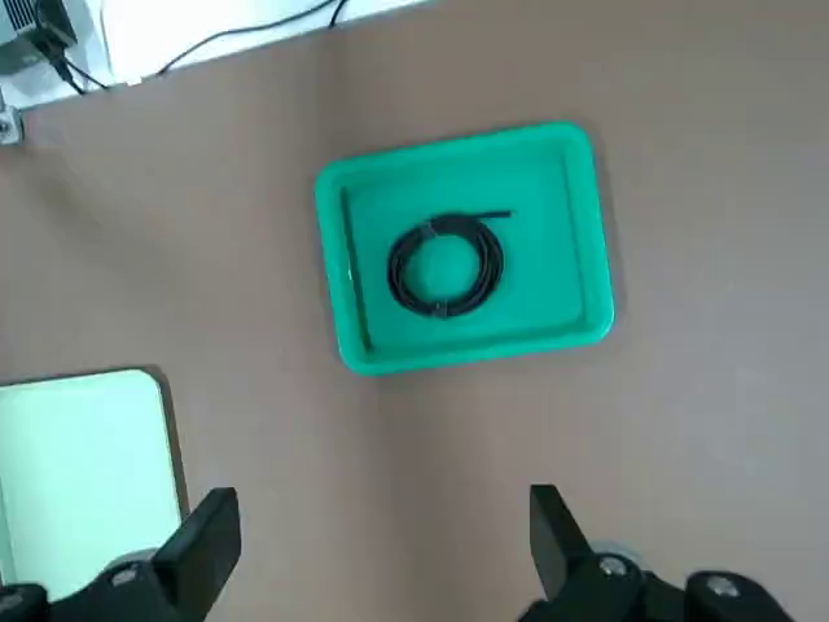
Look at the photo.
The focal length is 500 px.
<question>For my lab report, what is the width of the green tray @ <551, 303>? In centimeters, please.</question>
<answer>Close to 33.7 centimeters.</answer>
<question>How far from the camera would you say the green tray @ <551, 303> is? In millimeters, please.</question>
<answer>The green tray @ <551, 303> sits about 623 millimeters away.</answer>
